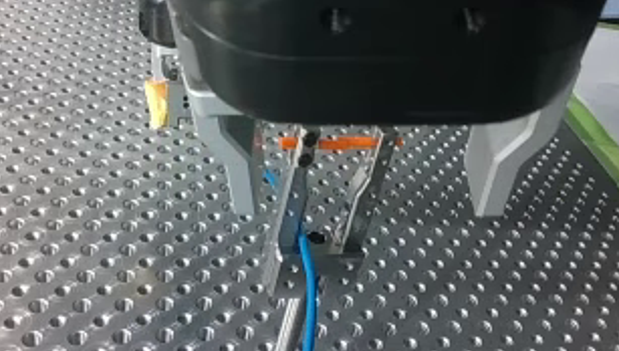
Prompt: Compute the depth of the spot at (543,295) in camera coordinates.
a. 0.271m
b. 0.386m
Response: b.

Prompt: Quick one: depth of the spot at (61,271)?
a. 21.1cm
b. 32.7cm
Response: b.

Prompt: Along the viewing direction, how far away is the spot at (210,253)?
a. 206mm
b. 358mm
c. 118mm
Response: b.

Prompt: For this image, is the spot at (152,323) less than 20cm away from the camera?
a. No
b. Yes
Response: a.

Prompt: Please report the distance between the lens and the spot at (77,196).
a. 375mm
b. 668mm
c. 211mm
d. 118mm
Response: a.

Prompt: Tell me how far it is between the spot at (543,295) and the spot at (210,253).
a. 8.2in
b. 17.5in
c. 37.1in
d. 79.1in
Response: a.

